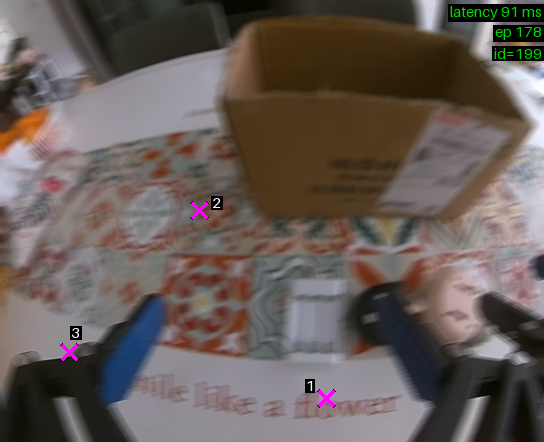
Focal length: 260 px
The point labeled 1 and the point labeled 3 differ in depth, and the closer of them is the point labeled 1.
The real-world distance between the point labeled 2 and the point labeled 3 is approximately 260 mm.
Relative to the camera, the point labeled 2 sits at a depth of 286 mm.
